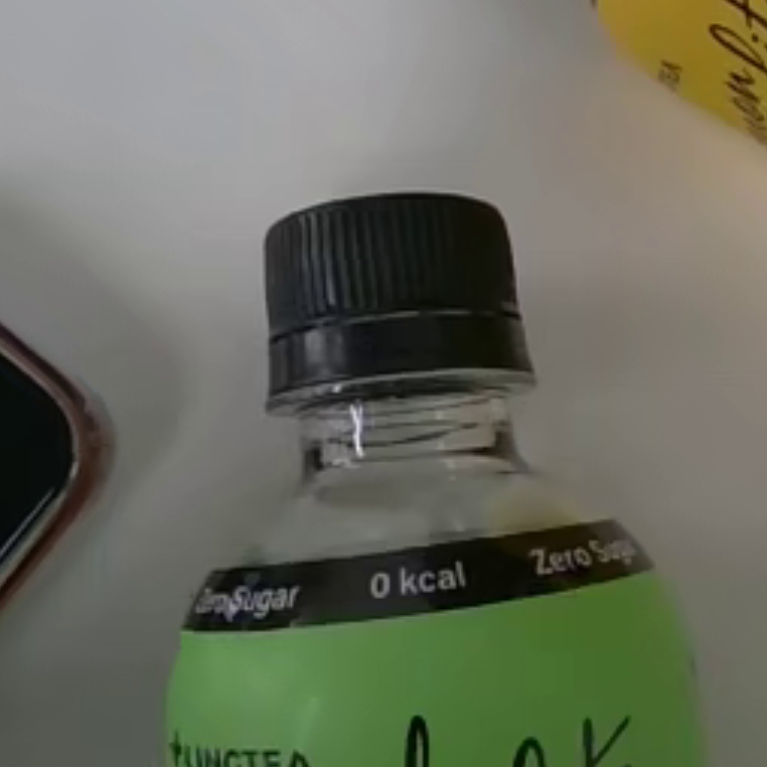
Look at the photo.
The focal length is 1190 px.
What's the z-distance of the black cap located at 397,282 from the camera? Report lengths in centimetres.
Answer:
roughly 13.1 centimetres
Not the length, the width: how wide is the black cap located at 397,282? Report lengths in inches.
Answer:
roughly 0.8 inches
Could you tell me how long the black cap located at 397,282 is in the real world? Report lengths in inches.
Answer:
roughly 1.2 inches
